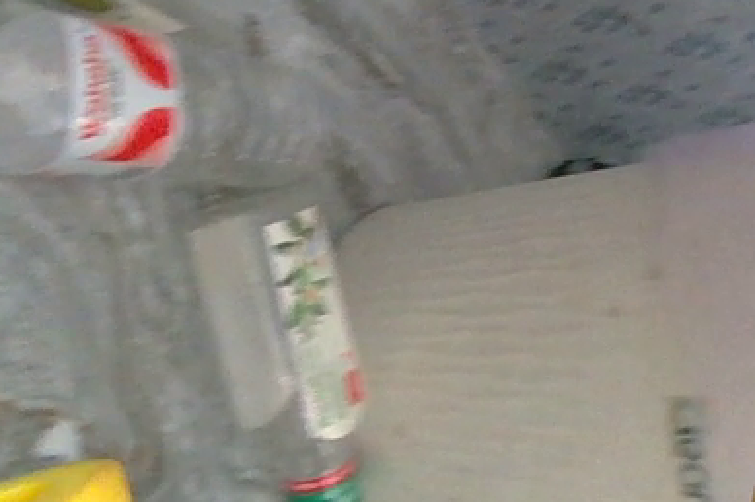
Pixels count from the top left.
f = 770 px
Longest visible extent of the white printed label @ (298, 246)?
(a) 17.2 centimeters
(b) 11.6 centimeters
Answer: (b) 11.6 centimeters
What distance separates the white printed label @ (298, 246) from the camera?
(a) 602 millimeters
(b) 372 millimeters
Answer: (b) 372 millimeters
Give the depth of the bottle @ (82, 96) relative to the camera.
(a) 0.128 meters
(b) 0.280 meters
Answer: (b) 0.280 meters
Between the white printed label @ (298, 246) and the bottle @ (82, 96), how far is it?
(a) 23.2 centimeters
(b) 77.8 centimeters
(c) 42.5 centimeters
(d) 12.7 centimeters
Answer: (d) 12.7 centimeters
